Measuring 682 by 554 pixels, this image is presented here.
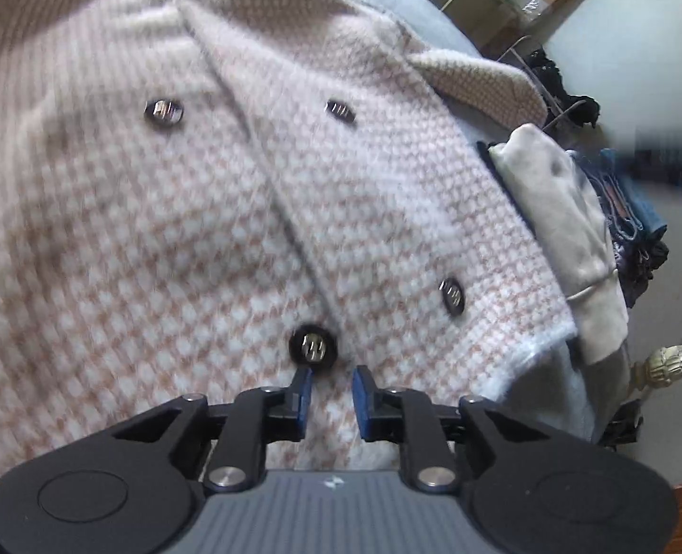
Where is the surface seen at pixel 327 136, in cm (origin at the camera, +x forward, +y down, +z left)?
(26.5, -11.2, 1.0)

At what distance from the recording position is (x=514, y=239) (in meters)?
0.306

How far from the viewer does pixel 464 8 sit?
129.9 centimetres

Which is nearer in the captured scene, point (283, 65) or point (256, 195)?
point (256, 195)

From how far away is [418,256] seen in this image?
0.252 m

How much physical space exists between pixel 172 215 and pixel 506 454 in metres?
0.187

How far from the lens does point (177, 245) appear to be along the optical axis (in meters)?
0.174

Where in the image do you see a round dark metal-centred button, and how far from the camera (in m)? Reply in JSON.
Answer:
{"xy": [313, 346], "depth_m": 0.187}

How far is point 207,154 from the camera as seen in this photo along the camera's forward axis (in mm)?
207

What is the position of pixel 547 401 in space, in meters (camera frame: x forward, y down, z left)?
(0.291, 0.121, -0.206)

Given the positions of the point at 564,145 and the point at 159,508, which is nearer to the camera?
the point at 159,508

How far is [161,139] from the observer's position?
19.3 centimetres

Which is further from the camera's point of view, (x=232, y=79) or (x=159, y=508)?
(x=232, y=79)

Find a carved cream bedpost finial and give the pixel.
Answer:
[669, 362]

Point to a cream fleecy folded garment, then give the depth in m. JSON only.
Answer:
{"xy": [563, 232], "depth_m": 0.351}

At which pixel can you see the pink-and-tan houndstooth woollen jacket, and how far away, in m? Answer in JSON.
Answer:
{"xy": [149, 232], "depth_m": 0.168}

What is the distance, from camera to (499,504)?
48mm

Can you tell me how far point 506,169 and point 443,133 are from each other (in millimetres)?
111

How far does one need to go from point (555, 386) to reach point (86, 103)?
1.562 ft

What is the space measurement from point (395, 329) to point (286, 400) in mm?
128

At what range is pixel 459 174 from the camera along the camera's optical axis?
320mm
